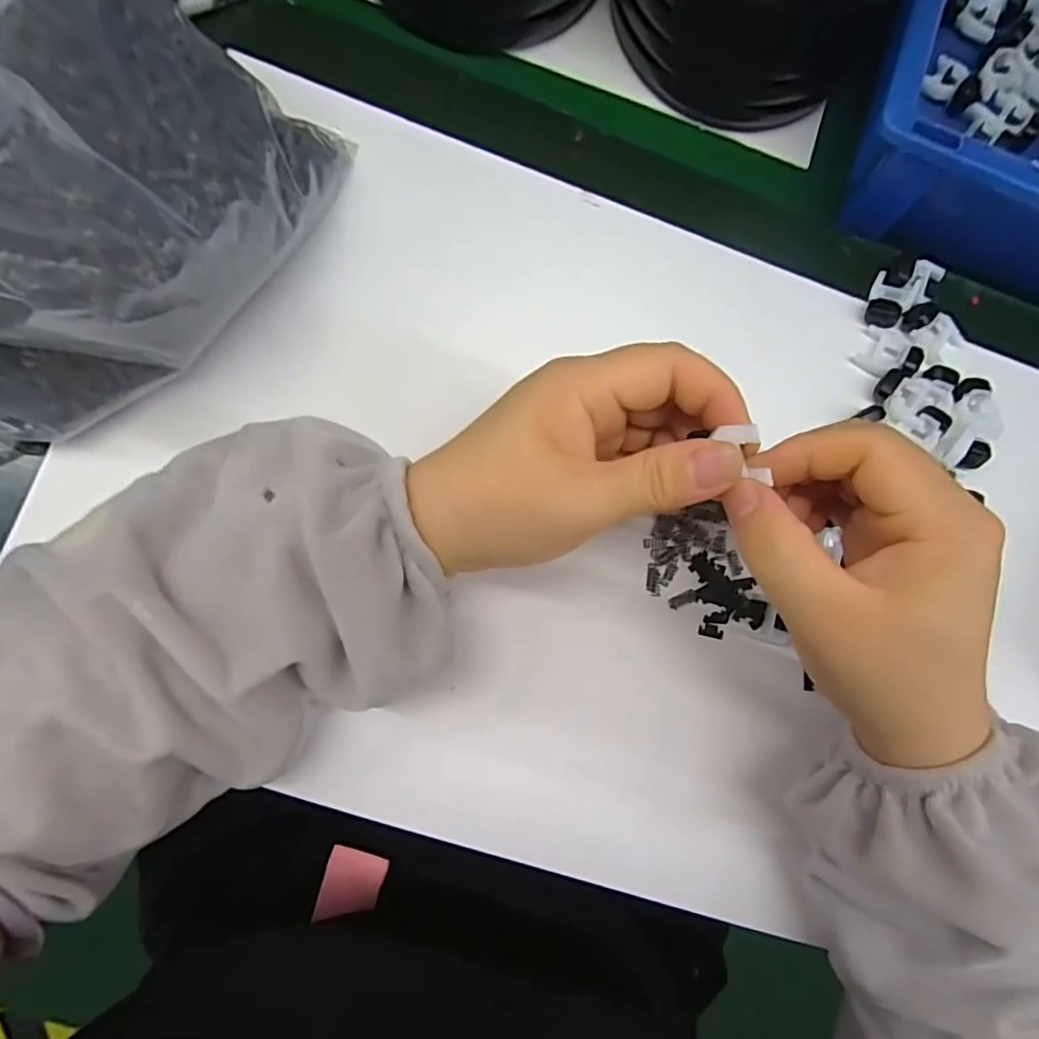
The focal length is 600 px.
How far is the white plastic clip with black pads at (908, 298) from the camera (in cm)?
30.3
